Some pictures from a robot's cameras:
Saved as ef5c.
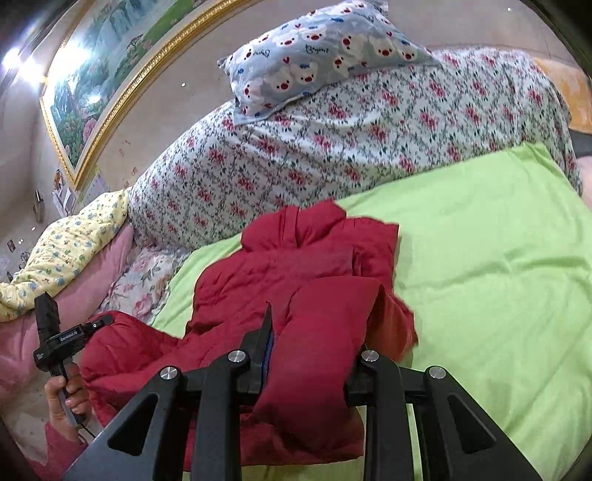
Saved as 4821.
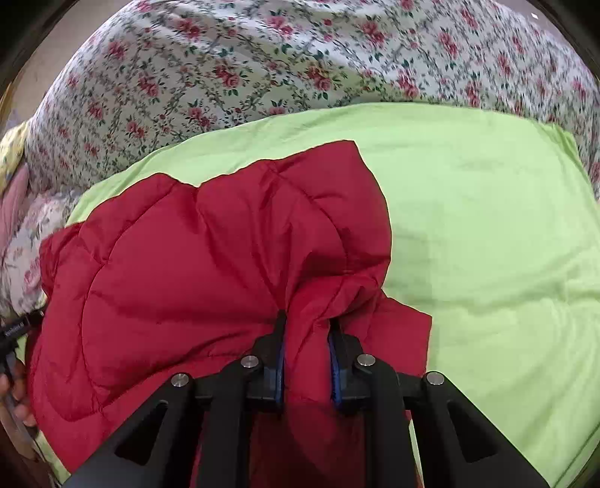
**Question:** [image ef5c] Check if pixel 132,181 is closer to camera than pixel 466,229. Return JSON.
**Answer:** {"answer": false}

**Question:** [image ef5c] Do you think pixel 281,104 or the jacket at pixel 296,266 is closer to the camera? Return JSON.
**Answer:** {"answer": "jacket at pixel 296,266"}

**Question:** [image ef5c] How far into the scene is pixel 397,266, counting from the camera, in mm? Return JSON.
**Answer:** {"answer_mm": 375}

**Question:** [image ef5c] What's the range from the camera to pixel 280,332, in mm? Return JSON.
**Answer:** {"answer_mm": 96}

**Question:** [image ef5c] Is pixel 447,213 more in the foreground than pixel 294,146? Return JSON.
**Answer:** {"answer": true}

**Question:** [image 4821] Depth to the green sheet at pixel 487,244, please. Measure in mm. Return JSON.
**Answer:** {"answer_mm": 166}

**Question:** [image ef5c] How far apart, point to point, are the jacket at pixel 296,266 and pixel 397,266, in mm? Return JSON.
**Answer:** {"answer_mm": 179}

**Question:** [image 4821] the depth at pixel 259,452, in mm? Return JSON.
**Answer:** {"answer_mm": 68}

